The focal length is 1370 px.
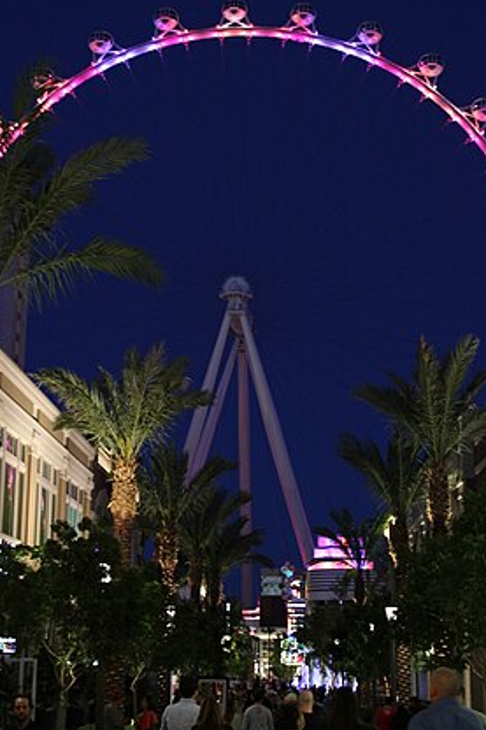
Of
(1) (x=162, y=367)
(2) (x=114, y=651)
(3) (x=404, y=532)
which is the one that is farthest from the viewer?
(3) (x=404, y=532)

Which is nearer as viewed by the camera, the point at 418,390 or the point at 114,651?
the point at 114,651

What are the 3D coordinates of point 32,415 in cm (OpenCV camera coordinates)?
(-757, 180, 4946)

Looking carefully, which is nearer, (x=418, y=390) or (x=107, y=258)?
(x=107, y=258)

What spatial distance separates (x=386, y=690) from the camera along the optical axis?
63.5m

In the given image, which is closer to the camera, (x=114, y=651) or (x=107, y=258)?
(x=107, y=258)

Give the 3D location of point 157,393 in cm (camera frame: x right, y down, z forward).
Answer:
(-252, 85, 4029)

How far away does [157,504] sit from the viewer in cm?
5212

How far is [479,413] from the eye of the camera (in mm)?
41180

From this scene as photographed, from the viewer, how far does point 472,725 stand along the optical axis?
347 inches

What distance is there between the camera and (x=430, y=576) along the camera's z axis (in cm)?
3114

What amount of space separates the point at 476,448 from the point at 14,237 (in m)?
35.9

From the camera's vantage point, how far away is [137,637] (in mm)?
31369

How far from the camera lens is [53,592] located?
3048cm

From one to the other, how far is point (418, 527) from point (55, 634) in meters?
45.0

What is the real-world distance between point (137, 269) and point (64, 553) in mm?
9659

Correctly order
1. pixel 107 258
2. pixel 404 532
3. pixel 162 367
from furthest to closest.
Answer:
pixel 404 532 > pixel 162 367 > pixel 107 258

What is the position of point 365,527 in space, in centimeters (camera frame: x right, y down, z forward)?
(686, 906, 7686)

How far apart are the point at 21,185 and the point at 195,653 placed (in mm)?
33911

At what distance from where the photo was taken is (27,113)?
2128 cm

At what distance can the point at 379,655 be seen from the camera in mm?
55203

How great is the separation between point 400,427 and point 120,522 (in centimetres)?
1040

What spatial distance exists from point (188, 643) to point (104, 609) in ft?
66.9
